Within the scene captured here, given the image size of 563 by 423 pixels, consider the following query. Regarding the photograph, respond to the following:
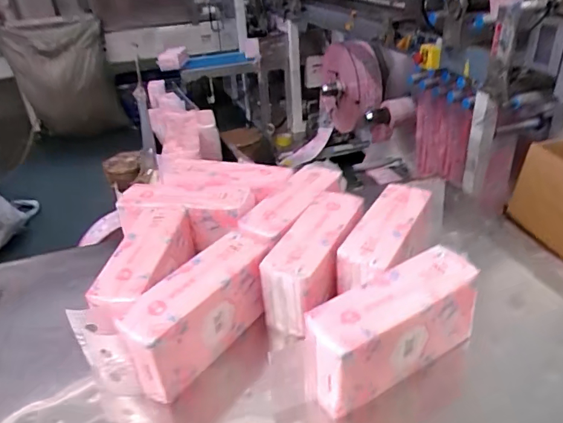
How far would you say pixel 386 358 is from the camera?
0.61 meters

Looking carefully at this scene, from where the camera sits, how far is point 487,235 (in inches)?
35.88

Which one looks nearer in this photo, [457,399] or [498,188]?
[457,399]

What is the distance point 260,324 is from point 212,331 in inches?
5.08

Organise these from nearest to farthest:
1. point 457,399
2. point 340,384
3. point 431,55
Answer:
point 340,384 < point 457,399 < point 431,55

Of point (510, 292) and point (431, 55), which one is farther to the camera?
point (431, 55)

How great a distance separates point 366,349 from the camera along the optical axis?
0.56m

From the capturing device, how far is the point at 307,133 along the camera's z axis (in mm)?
2948

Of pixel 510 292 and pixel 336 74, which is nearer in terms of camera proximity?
pixel 510 292

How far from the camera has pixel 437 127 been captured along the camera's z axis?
5.873 ft

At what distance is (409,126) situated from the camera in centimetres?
228.2

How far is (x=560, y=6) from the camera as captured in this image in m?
1.15

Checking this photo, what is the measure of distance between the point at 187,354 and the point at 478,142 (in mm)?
1170

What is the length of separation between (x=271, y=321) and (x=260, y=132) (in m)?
2.22

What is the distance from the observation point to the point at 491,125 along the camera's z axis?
55.71 inches

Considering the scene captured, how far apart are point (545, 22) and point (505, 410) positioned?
3.256 feet

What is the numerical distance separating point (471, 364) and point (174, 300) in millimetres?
497

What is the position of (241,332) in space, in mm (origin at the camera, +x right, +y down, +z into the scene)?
(-66, 200, 759)

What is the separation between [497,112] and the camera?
4.484 ft

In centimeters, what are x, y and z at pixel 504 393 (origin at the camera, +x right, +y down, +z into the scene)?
(34.7, 28.4, 71.4)

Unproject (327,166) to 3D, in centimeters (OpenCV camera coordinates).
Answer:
(9.4, -9.3, 94.7)

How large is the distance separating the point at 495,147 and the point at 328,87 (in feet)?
3.93

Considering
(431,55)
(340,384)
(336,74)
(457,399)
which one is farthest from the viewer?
(336,74)
